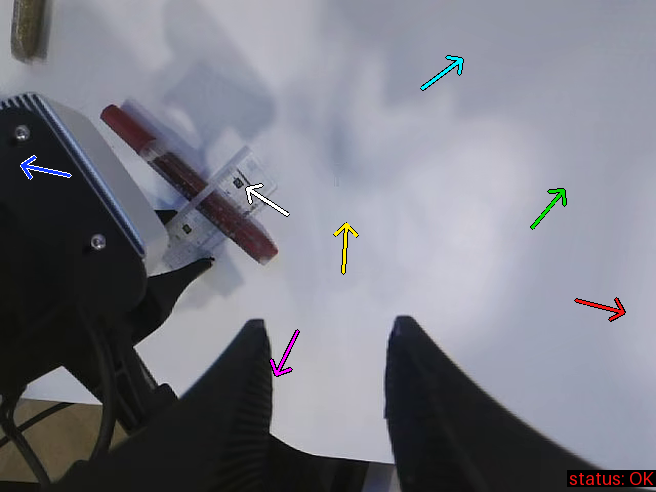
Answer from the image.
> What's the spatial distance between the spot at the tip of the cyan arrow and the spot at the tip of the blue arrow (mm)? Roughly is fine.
185 millimetres
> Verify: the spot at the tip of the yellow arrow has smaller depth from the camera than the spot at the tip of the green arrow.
no
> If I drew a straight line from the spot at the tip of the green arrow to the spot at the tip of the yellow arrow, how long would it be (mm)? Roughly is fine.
109 millimetres
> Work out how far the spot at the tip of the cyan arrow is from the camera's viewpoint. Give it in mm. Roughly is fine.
236 millimetres
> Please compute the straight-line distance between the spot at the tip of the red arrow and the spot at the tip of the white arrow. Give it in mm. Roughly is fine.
201 millimetres
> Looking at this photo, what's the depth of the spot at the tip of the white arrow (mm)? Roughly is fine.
281 millimetres
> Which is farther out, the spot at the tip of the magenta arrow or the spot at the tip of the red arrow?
the spot at the tip of the magenta arrow
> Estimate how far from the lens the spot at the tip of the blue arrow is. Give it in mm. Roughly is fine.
158 millimetres
